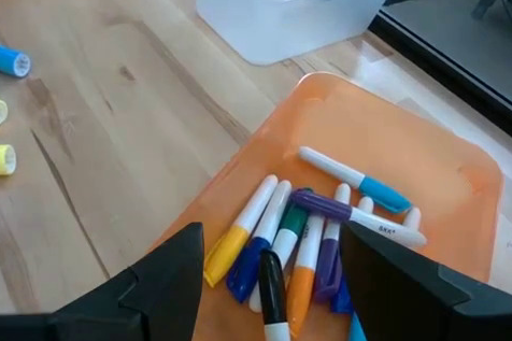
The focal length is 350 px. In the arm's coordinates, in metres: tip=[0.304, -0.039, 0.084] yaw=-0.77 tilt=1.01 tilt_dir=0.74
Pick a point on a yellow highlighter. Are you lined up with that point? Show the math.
Yellow highlighter: at (222, 256)
Going straight down, the gripper lands at: (245, 330)
Gap right in the picture ≈ -0.015 m
Gap up in the picture ≈ 0.036 m
Picture right, in the arm's axes = (cos(yaw), sin(yaw)) = (cos(-0.77), sin(-0.77)) = (0.718, -0.696)
Picture up, in the arm's axes = (-sin(yaw), cos(yaw)) = (0.696, 0.718)
Move = gap right × picture right + gap up × picture up = -0.015 × (0.718, -0.696) + 0.036 × (0.696, 0.718) = (0.014, 0.036) m
Goal = tip + move = (0.304, -0.039) + (0.014, 0.036) = (0.318, -0.003) m
Distance to move = √(0.014² + 0.036²) = 0.039 m
Lined up (within 0.02 m)? 0.039 ≥ 0.02, so no
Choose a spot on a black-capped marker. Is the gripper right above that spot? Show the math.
Black-capped marker: at (272, 284)
Going straight down, the gripper lands at: (245, 330)
Gap right in the picture ≈ 0.011 m
Gap up in the picture ≈ 0.018 m
Picture right, in the arm's axes = (cos(yaw), sin(yaw)) = (cos(-0.77), sin(-0.77)) = (0.718, -0.696)
Picture up, in the arm's axes = (-sin(yaw), cos(yaw)) = (0.696, 0.718)
Move = gap right × picture right + gap up × picture up = 0.011 × (0.718, -0.696) + 0.018 × (0.696, 0.718) = (0.020, 0.005) m
Goal = tip + move = (0.304, -0.039) + (0.020, 0.005) = (0.324, -0.034) m
Distance to move = √(0.020² + 0.005²) = 0.021 m
Lined up (within 0.02 m)? 0.021 ≥ 0.02, so no
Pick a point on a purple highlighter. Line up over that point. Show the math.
Purple highlighter: at (329, 268)
Going straight down, the gripper lands at: (245, 330)
Gap right in the picture ≈ 0.047 m
Gap up in the picture ≈ 0.033 m
Picture right, in the arm's axes = (cos(yaw), sin(yaw)) = (cos(-0.77), sin(-0.77)) = (0.718, -0.696)
Picture up, in the arm's axes = (-sin(yaw), cos(yaw)) = (0.696, 0.718)
Move = gap right × picture right + gap up × picture up = 0.047 × (0.718, -0.696) + 0.033 × (0.696, 0.718) = (0.057, -0.009) m
Goal = tip + move = (0.304, -0.039) + (0.057, -0.009) = (0.361, -0.048) m
Distance to move = √(0.057² + (-0.009)²) = 0.058 m
Already lined up (within 0.02 m)? 0.058 ≥ 0.02, so no
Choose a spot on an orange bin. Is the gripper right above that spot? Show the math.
Orange bin: at (335, 118)
Going straight down, the gripper lands at: (245, 330)
Gap right in the picture ≈ 0.056 m
Gap up in the picture ≈ 0.131 m
Picture right, in the arm's axes = (cos(yaw), sin(yaw)) = (cos(-0.77), sin(-0.77)) = (0.718, -0.696)
Picture up, in the arm's axes = (-sin(yaw), cos(yaw)) = (0.696, 0.718)
Move = gap right × picture right + gap up × picture up = 0.056 × (0.718, -0.696) + 0.131 × (0.696, 0.718) = (0.131, 0.055) m
Goal = tip + move = (0.304, -0.039) + (0.131, 0.055) = (0.435, 0.016) m
Distance to move = √(0.131² + 0.055²) = 0.142 m
Lined up (within 0.02 m)? 0.142 ≥ 0.02, so no
